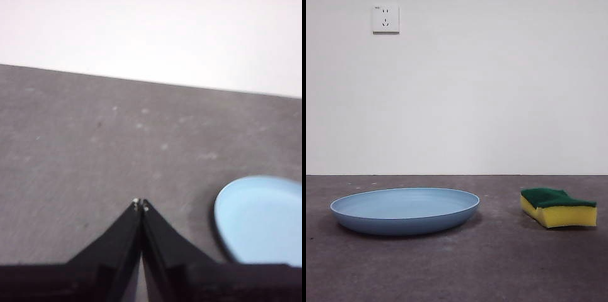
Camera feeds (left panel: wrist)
Pixel (131,139) has a depth from the camera of 508 mm.
From the viewpoint of this photo, pixel (98,250) is 85 mm away.
Of pixel (112,256) and the plate at (280,226), the one sitting further away is the plate at (280,226).
Measured from the camera, the table at (60,157) is 426 mm away.
Ranking pixel (204,126) and pixel (158,44) by depth, the farther comes out as pixel (158,44).
Measured in 3D, the distance from the plate at (280,226) to the table at (60,157) is 319 mm.
Along the camera's viewing axis, pixel (21,97) is 578 mm out.
Pixel (62,134) sits 482 mm from the camera.
